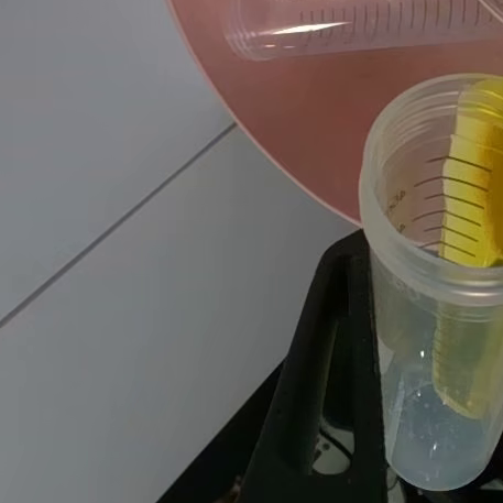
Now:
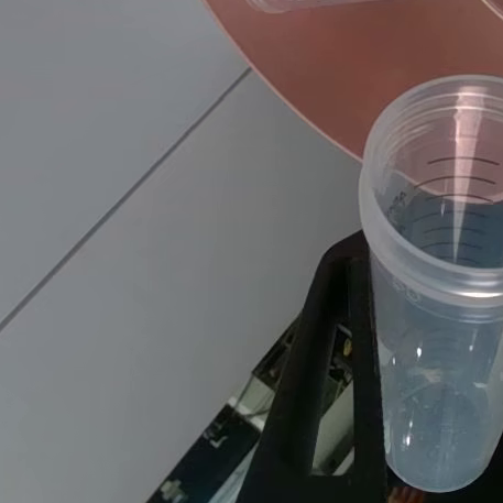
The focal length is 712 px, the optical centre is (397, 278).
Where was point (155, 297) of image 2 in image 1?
[106, 362]
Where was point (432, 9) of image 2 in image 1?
[408, 69]
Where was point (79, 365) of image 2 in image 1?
[18, 429]
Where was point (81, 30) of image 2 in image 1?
[60, 75]
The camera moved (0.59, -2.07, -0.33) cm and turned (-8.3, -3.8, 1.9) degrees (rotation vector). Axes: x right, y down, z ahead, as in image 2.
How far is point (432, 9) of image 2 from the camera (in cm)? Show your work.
Match in image 1: (408, 69)
Lens distortion: small
With the camera's turn undone = (408, 69) rotated by (8.3, 3.8, -1.9) degrees = (448, -51)
Parallax in y = -51 − 9 = -60 px
Pixels from centre = -51 − 278 = -329 px
Depth = (focal length × move down − pixels from centre × move ahead) / parallax = (712 × (-2.07) − (-329) × (-0.33)) / (-60) = (-1473.84 − 108.57) / (-60) = -1582.41 / (-60) = 26.4 cm
